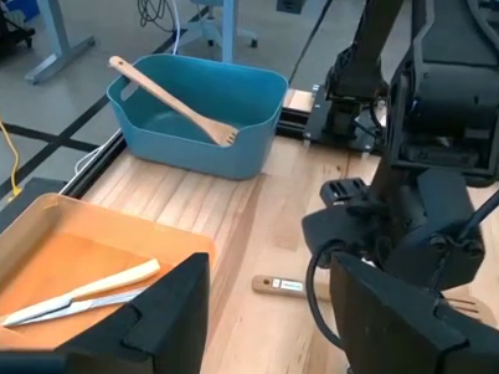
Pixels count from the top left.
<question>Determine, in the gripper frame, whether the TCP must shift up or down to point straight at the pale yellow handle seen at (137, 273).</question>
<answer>down</answer>
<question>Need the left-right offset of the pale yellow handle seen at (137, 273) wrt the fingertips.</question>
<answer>13.6 centimeters to the left</answer>
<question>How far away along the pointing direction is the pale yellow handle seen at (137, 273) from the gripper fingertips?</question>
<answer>around 35.1 centimeters</answer>
